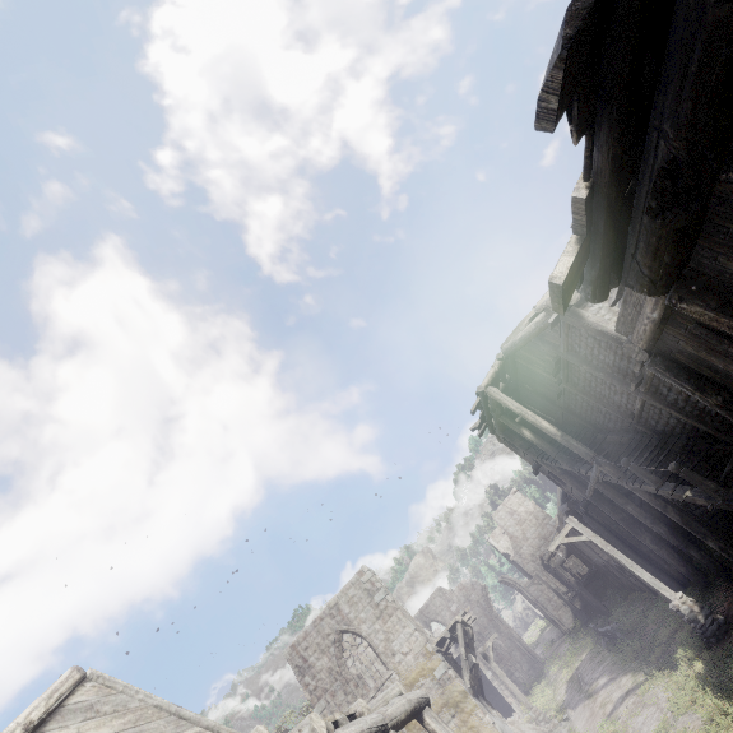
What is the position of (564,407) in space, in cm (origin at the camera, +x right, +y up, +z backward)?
(926, -191, -1957)

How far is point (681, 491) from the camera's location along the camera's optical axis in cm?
1270

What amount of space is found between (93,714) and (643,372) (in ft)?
53.3

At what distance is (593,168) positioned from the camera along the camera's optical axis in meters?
3.63

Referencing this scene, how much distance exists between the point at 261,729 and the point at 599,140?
29.6 feet

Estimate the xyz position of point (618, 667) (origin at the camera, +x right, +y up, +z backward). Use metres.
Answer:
(11.49, -13.74, -19.25)

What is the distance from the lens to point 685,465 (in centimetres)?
1570

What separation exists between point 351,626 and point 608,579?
2143cm

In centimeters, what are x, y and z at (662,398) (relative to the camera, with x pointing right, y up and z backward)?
(953, -103, -1354)

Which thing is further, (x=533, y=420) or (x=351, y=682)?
(x=351, y=682)

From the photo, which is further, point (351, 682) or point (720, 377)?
point (351, 682)

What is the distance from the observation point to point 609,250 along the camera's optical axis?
430cm

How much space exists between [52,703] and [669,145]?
11.8 metres

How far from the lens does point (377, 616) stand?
2130 centimetres

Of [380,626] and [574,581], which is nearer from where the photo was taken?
[380,626]

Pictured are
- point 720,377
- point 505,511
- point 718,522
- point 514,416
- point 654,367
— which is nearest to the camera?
point 720,377

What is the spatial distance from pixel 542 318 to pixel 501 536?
41.0m

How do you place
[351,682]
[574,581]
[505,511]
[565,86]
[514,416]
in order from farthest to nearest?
[505,511] → [574,581] → [514,416] → [351,682] → [565,86]

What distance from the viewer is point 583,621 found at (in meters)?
33.9

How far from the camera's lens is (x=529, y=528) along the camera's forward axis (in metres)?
43.1

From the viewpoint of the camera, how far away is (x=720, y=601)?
1415cm

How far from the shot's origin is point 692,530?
13.9m

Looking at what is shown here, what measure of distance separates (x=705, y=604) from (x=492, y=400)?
10.3 meters
